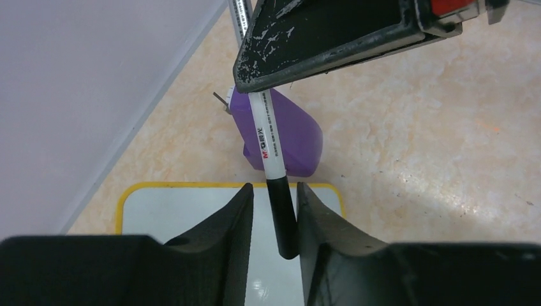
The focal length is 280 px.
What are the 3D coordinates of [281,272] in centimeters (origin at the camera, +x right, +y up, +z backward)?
(0.7, -13.4, -30.8)

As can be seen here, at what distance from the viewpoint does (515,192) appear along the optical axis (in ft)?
1.17

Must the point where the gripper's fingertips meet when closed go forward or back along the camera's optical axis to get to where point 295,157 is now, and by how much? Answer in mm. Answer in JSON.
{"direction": "forward", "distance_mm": 223}

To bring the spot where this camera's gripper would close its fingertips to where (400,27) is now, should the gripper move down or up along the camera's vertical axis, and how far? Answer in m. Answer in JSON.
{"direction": "up", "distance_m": 0.054}

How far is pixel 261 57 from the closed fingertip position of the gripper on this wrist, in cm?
6.8

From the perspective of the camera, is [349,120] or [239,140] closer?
[349,120]

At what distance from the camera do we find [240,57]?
0.12 metres

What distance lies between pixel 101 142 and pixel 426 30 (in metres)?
0.61

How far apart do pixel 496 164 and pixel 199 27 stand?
0.59m

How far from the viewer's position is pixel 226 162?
491mm

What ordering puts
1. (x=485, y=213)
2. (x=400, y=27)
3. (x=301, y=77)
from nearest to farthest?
(x=400, y=27) → (x=301, y=77) → (x=485, y=213)

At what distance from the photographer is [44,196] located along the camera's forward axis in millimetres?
508

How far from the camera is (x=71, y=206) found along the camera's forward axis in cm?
56.4

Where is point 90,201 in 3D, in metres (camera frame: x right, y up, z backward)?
(-0.375, -0.098, -0.556)

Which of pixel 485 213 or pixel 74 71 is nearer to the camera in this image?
pixel 485 213

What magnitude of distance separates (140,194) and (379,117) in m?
0.35

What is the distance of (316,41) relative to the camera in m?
0.10

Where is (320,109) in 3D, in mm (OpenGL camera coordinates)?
(77, 73, -468)

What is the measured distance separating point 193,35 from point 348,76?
0.34m

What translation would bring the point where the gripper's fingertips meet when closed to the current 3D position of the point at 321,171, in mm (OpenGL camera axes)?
(73, -11, -290)

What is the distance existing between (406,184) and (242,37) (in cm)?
35.5

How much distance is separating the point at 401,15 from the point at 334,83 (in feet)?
1.35

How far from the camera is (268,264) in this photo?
0.30 meters

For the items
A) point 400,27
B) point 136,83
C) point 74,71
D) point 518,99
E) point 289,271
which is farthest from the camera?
point 136,83

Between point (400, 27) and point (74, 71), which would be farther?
point (74, 71)

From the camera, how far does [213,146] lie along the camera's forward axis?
1.667 ft

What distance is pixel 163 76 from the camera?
1.913 feet
